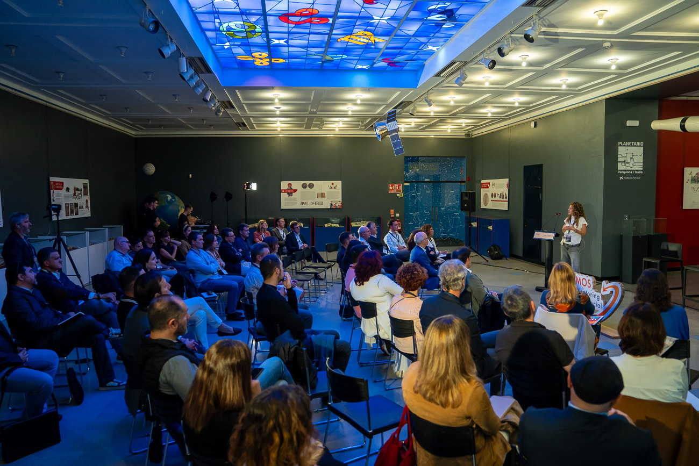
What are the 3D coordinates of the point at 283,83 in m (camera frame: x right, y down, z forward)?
(-1.19, -2.70, 8.03)

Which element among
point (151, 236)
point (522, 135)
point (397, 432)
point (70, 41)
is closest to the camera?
point (397, 432)

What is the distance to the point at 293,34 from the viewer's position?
627 centimetres

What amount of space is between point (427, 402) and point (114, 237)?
11.0m

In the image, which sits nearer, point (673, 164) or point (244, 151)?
point (673, 164)

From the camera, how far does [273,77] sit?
8023mm

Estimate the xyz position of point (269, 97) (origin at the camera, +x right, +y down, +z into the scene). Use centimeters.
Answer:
(-161, -274, 901)

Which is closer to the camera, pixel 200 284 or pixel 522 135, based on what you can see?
pixel 200 284

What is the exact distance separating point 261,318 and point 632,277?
7771mm

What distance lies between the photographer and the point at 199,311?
471cm

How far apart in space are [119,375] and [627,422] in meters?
4.47

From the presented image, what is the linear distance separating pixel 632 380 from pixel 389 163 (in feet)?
40.8

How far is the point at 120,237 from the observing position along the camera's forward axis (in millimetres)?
6324

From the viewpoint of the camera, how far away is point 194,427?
1.92 m

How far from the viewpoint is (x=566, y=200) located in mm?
9828

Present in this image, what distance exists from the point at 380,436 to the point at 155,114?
32.8 ft

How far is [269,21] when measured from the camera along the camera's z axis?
5809 millimetres

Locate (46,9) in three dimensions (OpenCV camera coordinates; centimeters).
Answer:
(-319, -236, 470)

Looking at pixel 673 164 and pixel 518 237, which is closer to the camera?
pixel 673 164

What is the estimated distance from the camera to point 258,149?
1384 centimetres

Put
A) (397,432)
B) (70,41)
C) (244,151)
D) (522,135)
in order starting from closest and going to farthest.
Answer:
(397,432)
(70,41)
(522,135)
(244,151)

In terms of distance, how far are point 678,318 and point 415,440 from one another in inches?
95.2

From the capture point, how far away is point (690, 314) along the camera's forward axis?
20.8 ft
